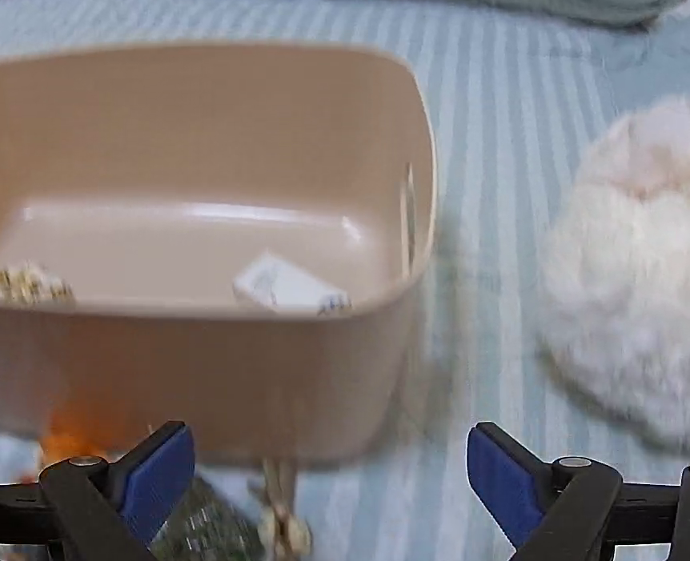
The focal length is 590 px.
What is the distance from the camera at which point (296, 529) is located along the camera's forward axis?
237 mm

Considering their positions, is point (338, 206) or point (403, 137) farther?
point (338, 206)

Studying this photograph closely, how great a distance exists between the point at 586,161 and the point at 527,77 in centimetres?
21.6

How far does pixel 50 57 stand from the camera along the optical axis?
0.32m

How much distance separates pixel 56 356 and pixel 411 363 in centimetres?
17.5

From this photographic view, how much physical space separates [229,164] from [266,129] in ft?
0.12

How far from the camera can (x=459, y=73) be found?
53.5cm

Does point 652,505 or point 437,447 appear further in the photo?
point 437,447

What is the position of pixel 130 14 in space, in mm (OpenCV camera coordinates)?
(-252, -315, 627)

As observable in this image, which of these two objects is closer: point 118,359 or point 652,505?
point 652,505

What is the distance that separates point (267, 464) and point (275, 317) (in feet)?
0.35

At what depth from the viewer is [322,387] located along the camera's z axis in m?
0.21

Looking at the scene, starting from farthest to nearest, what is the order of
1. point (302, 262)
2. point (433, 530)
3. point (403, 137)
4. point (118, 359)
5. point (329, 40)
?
point (329, 40) > point (302, 262) > point (403, 137) > point (433, 530) > point (118, 359)

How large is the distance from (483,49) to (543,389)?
0.41 metres

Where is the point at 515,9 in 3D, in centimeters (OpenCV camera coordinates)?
(21.4, -34.2, 67.8)

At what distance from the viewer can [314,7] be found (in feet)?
2.12

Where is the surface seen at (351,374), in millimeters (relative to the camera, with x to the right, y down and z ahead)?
(2, 32, 207)

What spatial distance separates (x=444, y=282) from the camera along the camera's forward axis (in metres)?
0.34

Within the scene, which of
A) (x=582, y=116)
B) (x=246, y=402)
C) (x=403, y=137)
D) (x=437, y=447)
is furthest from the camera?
(x=582, y=116)

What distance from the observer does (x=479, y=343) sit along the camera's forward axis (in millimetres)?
313

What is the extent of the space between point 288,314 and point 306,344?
0.053ft

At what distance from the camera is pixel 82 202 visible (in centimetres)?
38.3

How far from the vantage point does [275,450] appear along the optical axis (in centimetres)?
24.6
